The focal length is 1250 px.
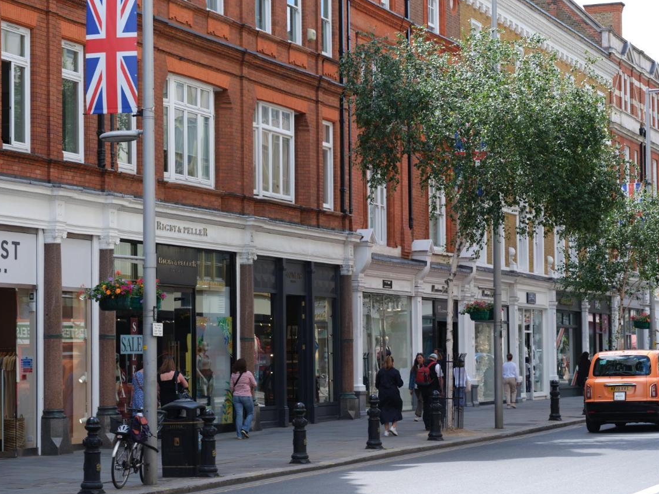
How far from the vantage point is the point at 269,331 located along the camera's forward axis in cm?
2925

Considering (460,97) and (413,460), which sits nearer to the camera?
(413,460)

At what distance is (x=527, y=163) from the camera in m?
26.1

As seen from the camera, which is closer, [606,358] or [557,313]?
[606,358]

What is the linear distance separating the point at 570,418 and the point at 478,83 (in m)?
9.92

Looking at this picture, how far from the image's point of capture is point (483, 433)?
26494 millimetres

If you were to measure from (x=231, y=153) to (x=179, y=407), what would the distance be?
10.8 m

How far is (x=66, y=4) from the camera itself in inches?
888

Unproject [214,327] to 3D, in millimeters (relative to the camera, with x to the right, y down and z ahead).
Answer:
(-2487, 1753, 27097)

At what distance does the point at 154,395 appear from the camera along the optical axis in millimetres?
16565

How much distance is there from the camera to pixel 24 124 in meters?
21.6

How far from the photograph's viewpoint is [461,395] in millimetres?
27247

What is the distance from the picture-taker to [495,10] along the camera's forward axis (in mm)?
28862

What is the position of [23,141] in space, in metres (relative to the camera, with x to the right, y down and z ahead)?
(-5.28, -1.82, 21.57)

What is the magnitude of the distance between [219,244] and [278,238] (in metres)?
2.49

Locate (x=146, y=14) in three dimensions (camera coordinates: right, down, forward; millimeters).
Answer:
(-2487, -3162, 17002)

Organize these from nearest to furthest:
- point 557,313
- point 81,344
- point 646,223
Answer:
point 81,344
point 646,223
point 557,313

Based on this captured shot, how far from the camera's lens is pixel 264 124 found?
2912 cm

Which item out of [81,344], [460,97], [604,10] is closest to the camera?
[81,344]

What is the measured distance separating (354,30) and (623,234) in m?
12.3

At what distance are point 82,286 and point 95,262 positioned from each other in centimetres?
56

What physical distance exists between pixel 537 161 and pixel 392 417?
19.9ft

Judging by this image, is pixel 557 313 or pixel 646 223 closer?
pixel 646 223
